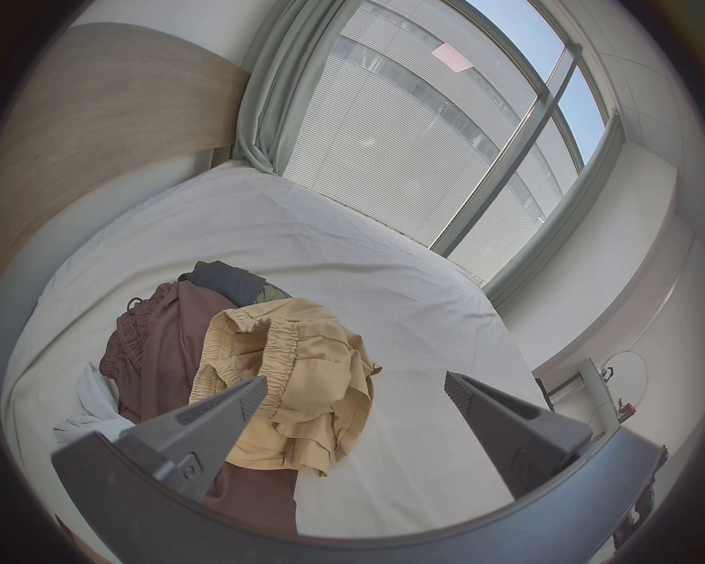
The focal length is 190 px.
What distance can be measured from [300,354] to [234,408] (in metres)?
0.112

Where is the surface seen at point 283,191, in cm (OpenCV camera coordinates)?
(-32.5, -42.8, 82.1)

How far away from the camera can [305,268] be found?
50.6cm

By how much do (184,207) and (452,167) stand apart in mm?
1498

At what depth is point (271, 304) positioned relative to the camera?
0.999 ft

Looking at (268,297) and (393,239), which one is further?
(393,239)

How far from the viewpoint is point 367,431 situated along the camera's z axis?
283 millimetres

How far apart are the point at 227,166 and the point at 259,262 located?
27.68 inches

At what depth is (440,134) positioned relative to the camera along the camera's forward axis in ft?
3.186

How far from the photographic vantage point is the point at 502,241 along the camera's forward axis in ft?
4.592

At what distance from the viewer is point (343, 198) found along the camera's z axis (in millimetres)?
1216

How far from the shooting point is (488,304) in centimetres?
119.3

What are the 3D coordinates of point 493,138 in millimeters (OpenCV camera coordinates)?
(1015, -1033, 960)

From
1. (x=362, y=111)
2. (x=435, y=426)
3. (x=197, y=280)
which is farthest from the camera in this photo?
(x=362, y=111)

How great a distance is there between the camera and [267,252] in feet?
1.572

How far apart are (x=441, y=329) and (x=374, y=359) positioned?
35.0cm

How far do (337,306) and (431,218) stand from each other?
1.240m

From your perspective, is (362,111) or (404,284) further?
(362,111)

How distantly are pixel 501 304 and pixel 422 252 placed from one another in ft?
4.333

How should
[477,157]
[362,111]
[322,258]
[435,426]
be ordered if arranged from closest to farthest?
[435,426] < [322,258] < [362,111] < [477,157]

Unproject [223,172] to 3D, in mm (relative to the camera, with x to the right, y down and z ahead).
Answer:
(-564, -483, 666)

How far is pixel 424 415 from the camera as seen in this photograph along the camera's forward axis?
13.97 inches

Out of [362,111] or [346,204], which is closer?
[362,111]
